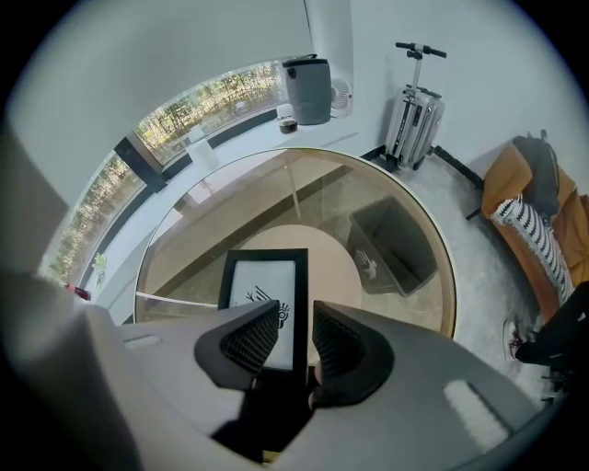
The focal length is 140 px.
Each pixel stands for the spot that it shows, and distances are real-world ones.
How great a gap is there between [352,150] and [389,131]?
0.29 metres

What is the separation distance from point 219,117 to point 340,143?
2.102 feet

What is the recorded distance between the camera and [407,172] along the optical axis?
2.664 ft

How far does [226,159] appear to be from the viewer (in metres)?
0.47

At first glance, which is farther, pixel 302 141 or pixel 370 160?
pixel 370 160

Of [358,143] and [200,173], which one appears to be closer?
[200,173]

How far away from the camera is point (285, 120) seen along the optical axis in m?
0.44

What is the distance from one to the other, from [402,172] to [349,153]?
0.47m

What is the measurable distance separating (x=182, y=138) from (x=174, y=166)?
17.1 centimetres

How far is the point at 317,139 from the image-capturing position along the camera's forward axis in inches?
20.85

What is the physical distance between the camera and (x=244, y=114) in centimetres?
57.9

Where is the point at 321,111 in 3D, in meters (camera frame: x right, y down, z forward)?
(0.106, -0.494, 0.453)

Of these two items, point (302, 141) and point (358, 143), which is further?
point (358, 143)

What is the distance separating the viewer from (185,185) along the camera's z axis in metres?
0.45

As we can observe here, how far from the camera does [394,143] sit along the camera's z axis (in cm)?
63.2

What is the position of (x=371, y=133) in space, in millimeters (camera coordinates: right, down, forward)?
(473, -621, 694)

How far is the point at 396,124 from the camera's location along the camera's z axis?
554 millimetres
